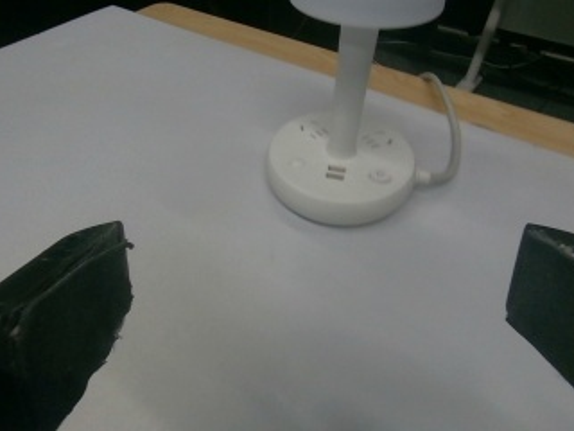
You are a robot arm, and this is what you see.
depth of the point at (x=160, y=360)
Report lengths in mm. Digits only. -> 224
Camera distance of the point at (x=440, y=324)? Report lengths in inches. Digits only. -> 9.6
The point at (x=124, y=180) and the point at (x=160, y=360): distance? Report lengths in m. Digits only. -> 0.164
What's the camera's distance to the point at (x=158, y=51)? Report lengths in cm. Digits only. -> 48.0
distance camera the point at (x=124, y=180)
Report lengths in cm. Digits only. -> 32.4
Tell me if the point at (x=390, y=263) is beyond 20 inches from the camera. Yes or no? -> no
